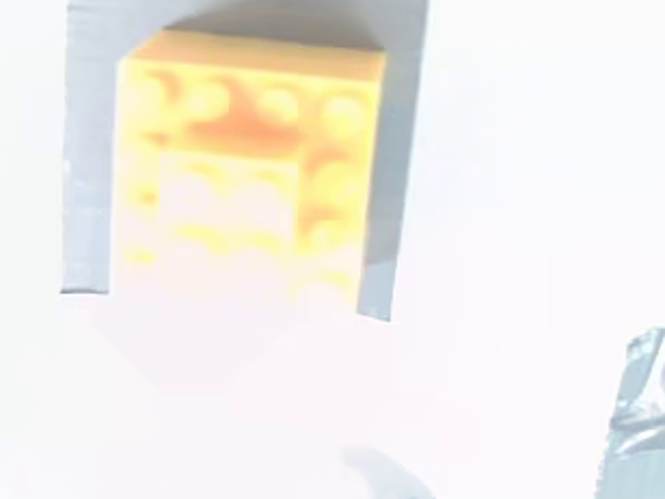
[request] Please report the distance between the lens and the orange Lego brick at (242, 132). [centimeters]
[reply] About 14.4 centimeters.
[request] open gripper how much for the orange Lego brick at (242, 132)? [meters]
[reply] Around 0.032 meters across.
